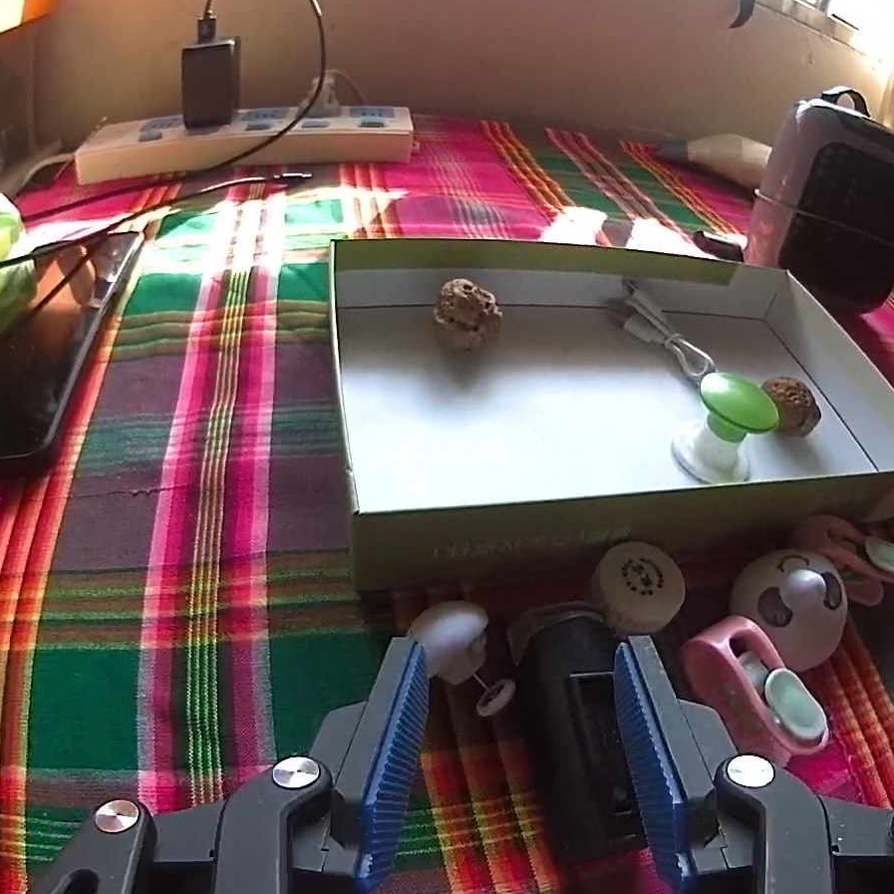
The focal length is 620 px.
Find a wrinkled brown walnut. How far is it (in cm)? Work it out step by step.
Position in the image: (467, 317)
Edge pixels: (436, 307), (500, 324)
Size in the image = √((500 − 436)² + (324 − 307)²) = 66 px
True size ≈ 2.6 cm
Distance from the camera = focal length × true size ÷ size in the image = 620 × 2.6 ÷ 66 = 24.4 cm
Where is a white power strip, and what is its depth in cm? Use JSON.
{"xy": [157, 147], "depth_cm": 32.2}
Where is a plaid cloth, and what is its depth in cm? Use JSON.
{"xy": [147, 619], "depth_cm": 15.1}
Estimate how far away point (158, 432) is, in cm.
19.5
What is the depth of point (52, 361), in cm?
19.6
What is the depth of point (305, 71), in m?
0.438
